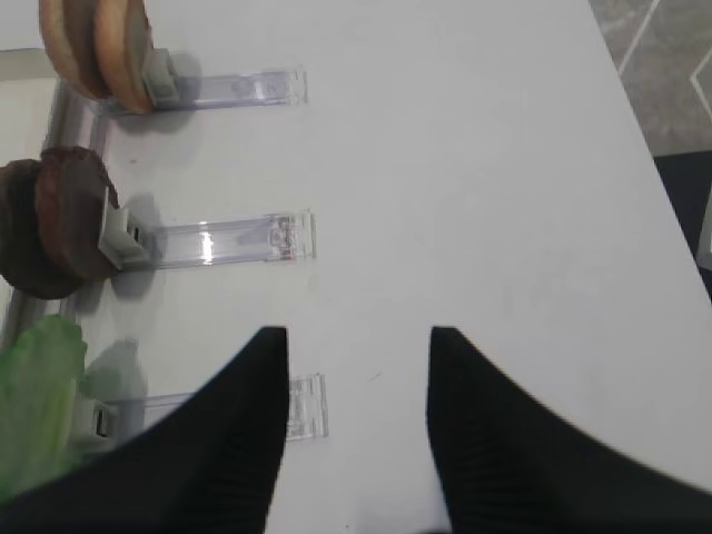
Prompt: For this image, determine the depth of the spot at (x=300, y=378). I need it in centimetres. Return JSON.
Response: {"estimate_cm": 36.0}

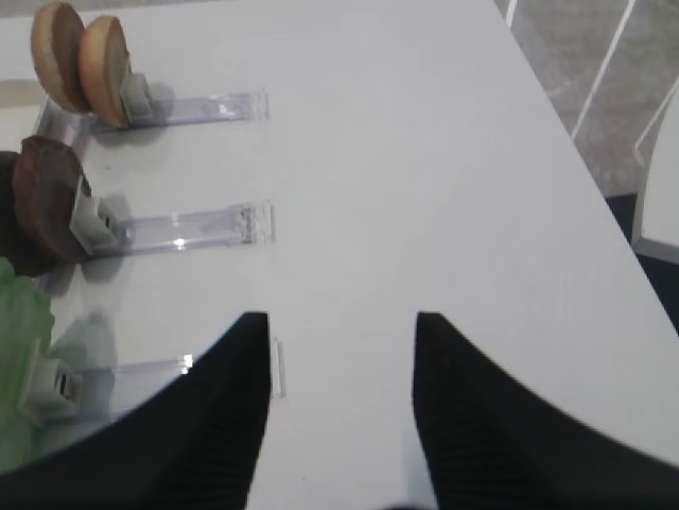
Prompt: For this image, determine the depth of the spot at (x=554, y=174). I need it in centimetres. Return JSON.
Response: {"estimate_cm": 44.4}

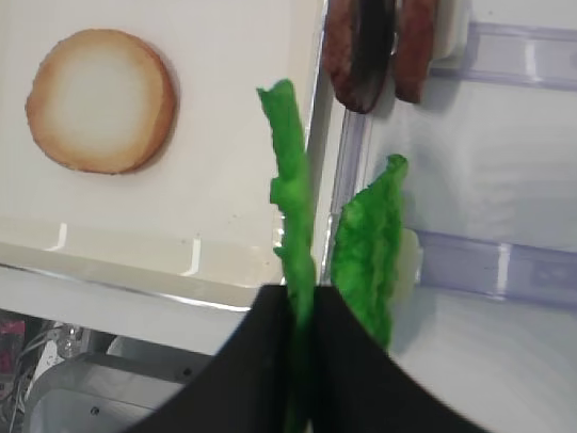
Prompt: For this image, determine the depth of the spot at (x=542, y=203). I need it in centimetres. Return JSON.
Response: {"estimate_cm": 30.2}

